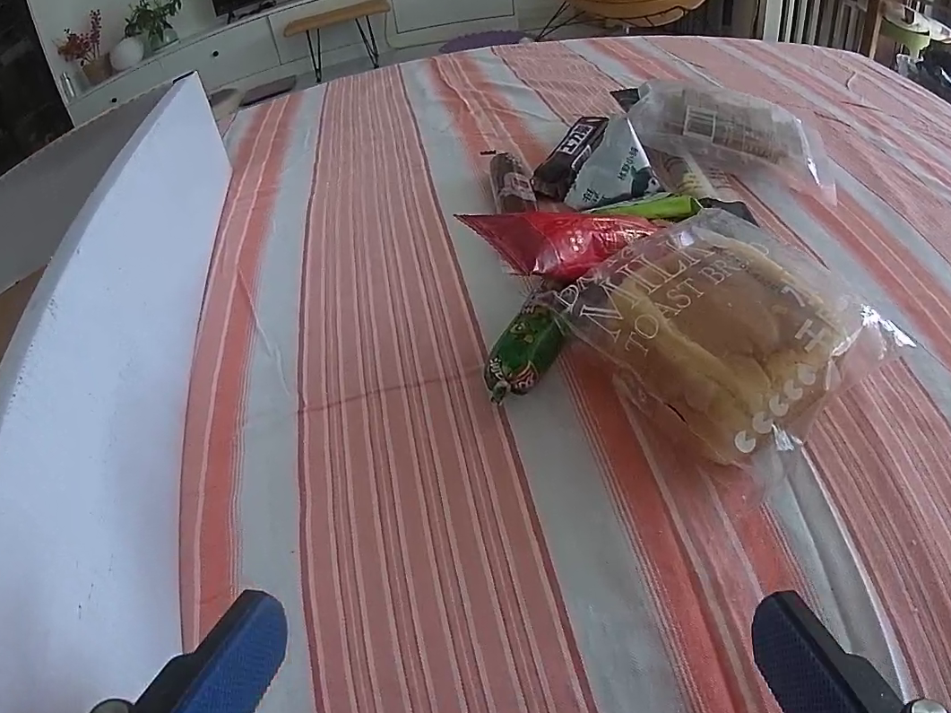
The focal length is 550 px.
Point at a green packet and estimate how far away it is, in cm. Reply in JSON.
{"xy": [531, 343], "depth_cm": 20.4}
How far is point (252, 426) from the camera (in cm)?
21.9
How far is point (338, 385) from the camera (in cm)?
22.8
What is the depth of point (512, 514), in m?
0.188
